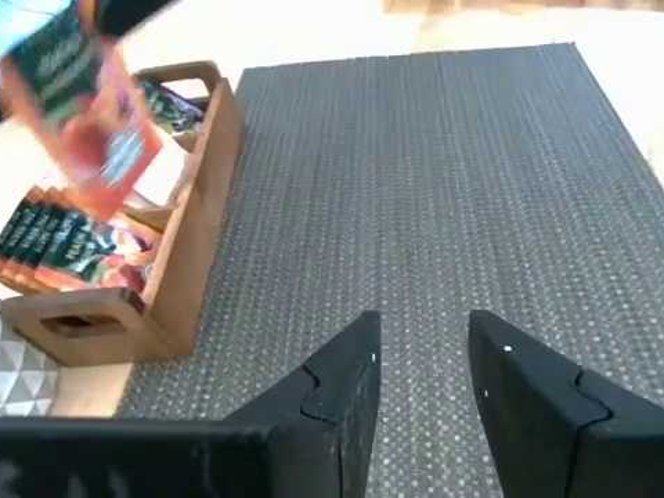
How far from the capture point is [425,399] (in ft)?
0.793

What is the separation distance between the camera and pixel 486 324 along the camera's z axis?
0.090 m

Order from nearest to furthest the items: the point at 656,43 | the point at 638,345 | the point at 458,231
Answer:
the point at 638,345 → the point at 458,231 → the point at 656,43

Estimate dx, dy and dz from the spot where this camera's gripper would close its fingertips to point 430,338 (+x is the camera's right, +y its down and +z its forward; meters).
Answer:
(0.040, 0.034, 0.158)

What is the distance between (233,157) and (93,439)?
1.244 feet

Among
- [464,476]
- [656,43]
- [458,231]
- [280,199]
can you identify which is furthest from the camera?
[656,43]

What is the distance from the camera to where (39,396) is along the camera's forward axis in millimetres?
269

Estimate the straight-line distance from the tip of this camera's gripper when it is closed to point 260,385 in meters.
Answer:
0.174

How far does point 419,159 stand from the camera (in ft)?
1.233

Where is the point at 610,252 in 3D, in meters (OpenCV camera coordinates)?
(0.190, 0.002, 0.288)

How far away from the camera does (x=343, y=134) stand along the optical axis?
0.411m

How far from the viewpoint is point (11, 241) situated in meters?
0.258

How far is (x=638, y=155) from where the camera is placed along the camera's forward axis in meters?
0.346

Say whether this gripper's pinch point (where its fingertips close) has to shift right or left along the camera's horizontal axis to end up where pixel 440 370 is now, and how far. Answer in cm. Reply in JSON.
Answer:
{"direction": "right", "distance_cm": 4.3}

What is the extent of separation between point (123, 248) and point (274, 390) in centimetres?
24.5

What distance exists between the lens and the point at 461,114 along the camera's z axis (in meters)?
0.411

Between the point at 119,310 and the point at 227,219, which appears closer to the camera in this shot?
the point at 119,310

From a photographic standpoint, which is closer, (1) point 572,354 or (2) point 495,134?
(1) point 572,354

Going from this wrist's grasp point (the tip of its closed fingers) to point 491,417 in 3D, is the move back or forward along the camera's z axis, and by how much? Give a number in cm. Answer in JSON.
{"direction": "back", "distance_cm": 2.3}

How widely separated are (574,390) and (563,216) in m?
0.288

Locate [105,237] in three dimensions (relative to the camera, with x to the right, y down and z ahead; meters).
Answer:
(-0.135, -0.007, 0.280)

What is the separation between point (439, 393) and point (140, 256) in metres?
0.196

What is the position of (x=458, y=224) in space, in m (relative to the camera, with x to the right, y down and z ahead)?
(0.093, -0.018, 0.322)

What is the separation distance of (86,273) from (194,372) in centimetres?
8.2

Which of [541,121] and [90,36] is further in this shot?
[541,121]

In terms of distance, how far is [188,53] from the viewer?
55.8cm

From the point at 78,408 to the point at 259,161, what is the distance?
0.755ft
